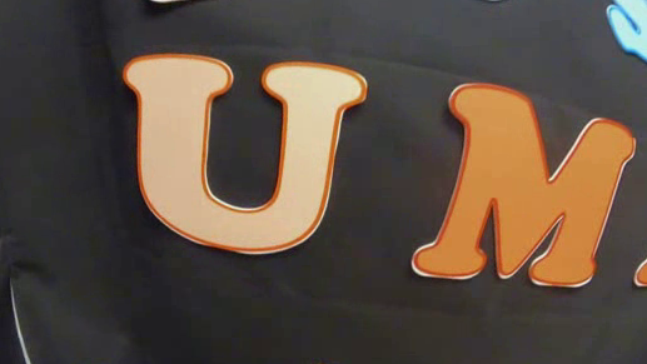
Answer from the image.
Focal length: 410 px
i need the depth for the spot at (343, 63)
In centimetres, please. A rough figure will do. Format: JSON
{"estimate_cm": 53}
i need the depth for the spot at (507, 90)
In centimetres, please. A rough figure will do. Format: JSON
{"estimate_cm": 54}
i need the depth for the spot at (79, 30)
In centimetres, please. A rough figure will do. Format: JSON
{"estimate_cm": 52}
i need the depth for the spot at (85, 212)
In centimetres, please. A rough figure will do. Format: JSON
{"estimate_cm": 59}
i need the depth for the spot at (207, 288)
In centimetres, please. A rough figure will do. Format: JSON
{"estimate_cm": 60}
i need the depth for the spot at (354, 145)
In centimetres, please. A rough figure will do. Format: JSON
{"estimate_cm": 55}
